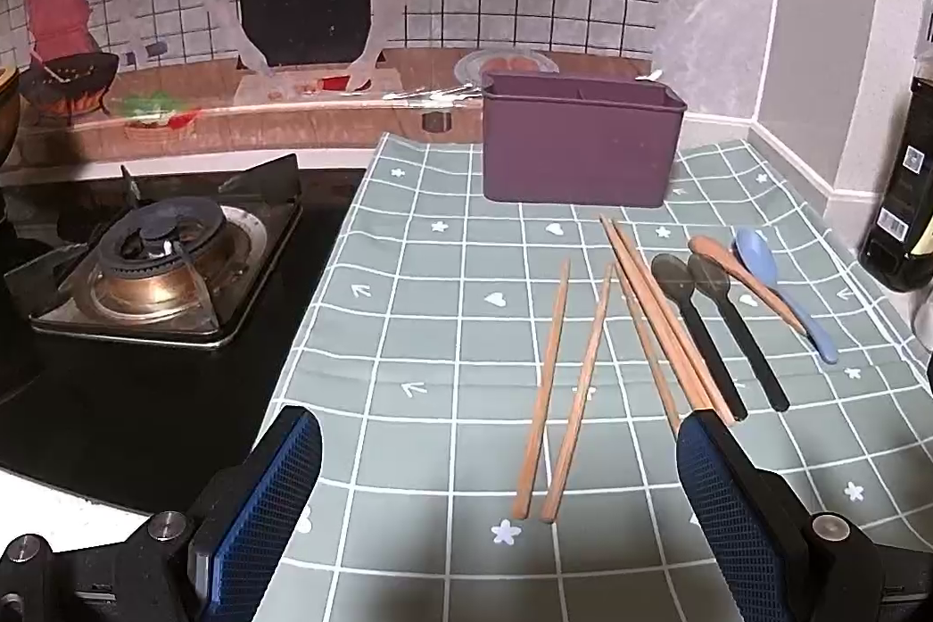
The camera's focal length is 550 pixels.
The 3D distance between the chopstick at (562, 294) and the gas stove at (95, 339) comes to 35.1 cm.
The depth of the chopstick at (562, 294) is 39.8 cm.
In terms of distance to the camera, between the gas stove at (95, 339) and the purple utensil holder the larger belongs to the purple utensil holder.
